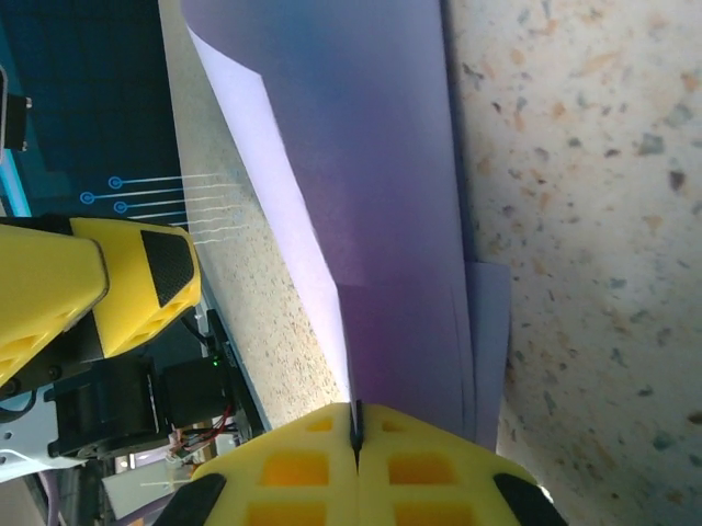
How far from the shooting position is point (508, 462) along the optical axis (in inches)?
2.53

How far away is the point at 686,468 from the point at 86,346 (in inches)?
7.47

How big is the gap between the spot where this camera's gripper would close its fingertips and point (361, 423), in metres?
0.016

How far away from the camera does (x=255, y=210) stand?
0.838 feet

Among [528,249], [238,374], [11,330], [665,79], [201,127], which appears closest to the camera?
[665,79]

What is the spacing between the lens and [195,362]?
432 millimetres

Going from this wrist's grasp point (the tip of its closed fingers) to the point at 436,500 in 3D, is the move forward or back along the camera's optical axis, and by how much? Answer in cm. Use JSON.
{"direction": "back", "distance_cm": 3.7}

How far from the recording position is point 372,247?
84 mm

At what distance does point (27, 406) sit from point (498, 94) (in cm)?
43.4

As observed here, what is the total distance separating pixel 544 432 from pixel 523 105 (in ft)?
0.199

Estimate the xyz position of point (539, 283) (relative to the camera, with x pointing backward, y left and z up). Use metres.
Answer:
(-0.077, -0.034, -0.003)

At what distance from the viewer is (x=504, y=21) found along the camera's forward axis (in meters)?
0.074

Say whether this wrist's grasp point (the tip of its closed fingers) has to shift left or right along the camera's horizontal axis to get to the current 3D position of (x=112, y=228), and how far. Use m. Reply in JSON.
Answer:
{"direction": "left", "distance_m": 0.090}

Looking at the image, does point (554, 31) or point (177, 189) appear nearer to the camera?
point (554, 31)

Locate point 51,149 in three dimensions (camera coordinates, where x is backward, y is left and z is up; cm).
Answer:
(-55.7, 39.5, 15.5)

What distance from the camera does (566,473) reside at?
7.9cm

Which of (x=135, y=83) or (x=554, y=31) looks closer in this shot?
(x=554, y=31)

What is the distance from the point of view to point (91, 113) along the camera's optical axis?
55.7 cm

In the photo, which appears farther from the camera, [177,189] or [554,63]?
[177,189]

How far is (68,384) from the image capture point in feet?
1.205

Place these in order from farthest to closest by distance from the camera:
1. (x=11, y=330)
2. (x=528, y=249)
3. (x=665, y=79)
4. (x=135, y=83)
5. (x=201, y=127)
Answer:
(x=135, y=83) → (x=201, y=127) → (x=11, y=330) → (x=528, y=249) → (x=665, y=79)

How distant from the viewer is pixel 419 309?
0.086 m

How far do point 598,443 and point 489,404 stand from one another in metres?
0.022

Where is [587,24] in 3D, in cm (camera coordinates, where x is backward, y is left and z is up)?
(-6.1, -3.4, 3.5)

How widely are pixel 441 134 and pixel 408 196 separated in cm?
1.3

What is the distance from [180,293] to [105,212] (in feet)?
1.826

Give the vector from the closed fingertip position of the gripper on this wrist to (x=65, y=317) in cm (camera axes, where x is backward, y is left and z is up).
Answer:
(-2.0, 7.8, 2.1)
